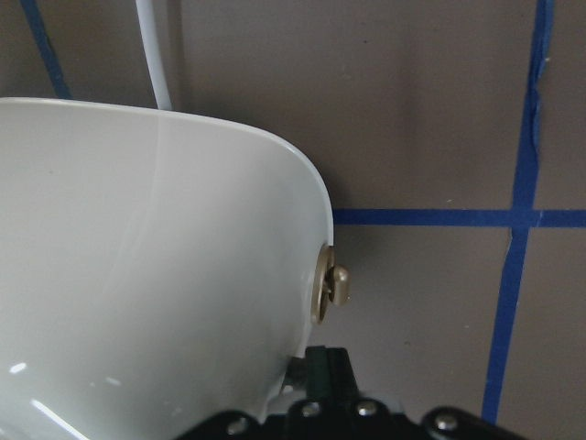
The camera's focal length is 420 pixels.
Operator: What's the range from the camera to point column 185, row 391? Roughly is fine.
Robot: 5 in
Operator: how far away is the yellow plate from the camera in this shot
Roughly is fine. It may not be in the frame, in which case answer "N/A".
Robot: N/A
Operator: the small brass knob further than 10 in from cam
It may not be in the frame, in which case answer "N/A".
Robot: nope
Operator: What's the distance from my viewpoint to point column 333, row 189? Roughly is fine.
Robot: 9 in
